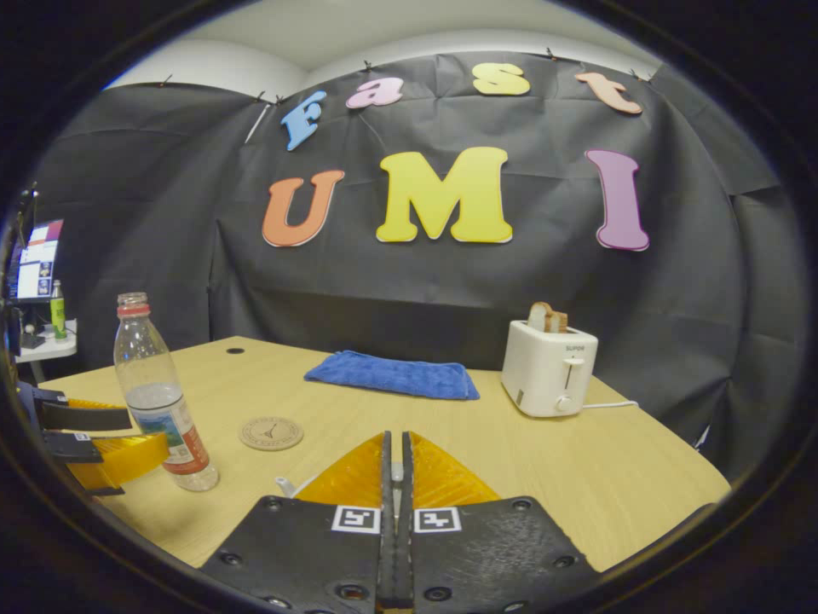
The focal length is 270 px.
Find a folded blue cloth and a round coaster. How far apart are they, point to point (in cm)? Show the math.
Folded blue cloth: at (389, 375), depth ≈ 56.6 cm
Round coaster: at (271, 434), depth ≈ 31.6 cm
Offset across the image ≈ 16.3 cm
Depth offset = 56.6 - 31.6 = 25.0 cm
Distance = √(offset across the image² + depth offset²) = √(16.3² + 25.0²) = 29.8 cm
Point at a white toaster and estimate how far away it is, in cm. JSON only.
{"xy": [548, 367], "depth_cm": 38.8}
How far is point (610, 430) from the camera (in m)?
0.318
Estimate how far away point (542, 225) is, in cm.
54.8
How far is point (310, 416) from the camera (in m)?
0.395
